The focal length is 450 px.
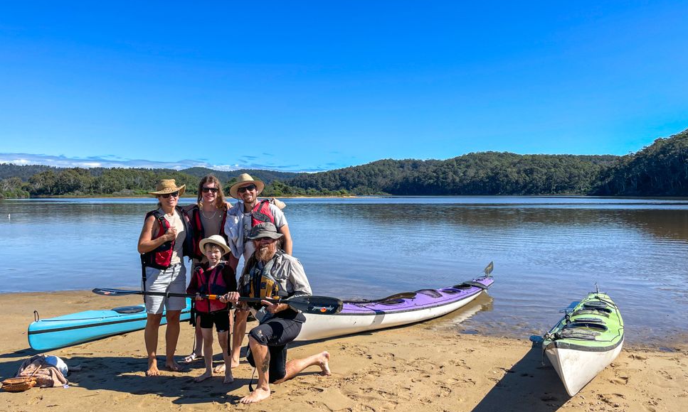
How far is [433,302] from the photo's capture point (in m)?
7.35

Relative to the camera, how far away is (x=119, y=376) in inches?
176

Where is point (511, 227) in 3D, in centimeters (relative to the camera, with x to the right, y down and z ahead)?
(895, 116, 2394)

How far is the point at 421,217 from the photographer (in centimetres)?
3309

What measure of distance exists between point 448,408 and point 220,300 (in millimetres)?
2204

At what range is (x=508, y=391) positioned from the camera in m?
4.30

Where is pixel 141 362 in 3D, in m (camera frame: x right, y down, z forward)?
(-2.21, 1.71, 4.88)

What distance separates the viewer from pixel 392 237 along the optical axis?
19901mm

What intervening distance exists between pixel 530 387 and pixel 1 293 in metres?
9.89

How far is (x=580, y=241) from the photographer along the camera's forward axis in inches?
698

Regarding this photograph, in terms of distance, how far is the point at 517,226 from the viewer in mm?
24783

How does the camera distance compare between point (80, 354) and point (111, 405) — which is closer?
point (111, 405)

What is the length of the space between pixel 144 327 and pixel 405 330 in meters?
3.71

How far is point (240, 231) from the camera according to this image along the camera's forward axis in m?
4.25

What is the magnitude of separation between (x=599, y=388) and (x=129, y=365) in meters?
4.78

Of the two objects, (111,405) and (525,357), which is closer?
(111,405)

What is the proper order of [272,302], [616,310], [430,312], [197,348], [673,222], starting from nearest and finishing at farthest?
[272,302] → [197,348] → [616,310] → [430,312] → [673,222]

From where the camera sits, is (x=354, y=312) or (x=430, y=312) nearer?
(x=354, y=312)

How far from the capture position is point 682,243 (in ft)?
55.5

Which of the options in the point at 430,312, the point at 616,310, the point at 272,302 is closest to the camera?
the point at 272,302

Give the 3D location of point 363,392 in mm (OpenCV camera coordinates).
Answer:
(185, 1731, 4152)

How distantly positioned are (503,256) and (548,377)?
1014 centimetres

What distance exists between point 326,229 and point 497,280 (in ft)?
47.3
